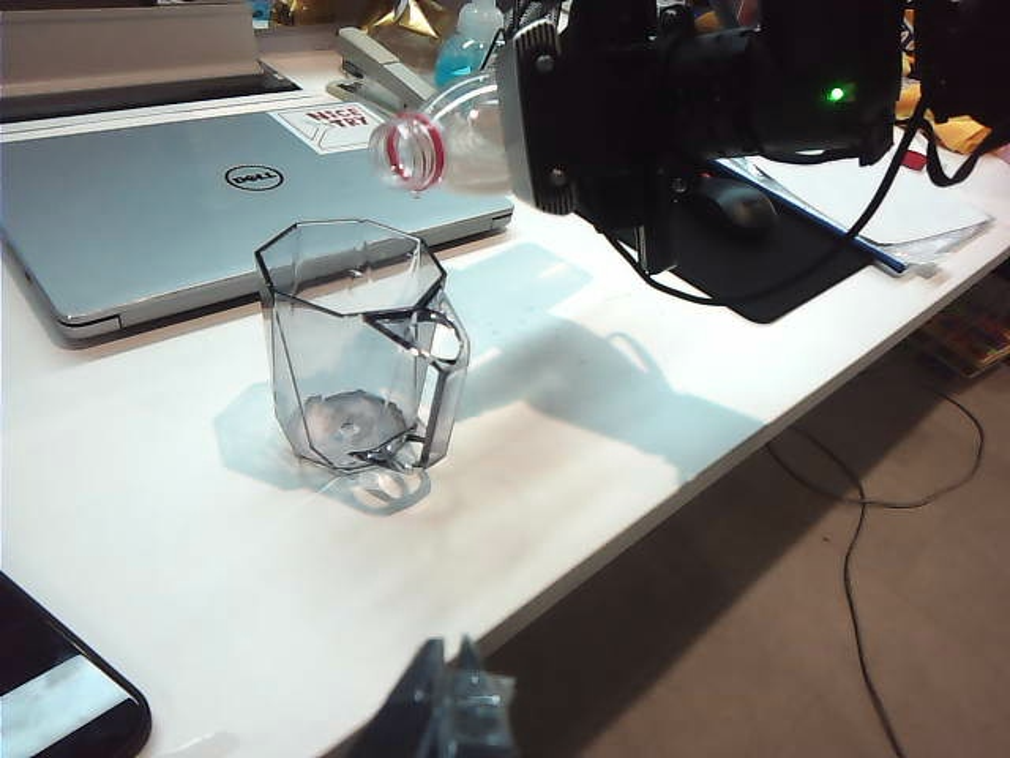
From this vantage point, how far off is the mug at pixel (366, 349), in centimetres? 30.3 cm
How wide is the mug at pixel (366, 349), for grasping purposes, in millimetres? 88 mm
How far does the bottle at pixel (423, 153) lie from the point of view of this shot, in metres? 0.333 m
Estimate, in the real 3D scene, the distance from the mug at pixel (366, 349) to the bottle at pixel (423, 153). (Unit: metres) 0.099 m
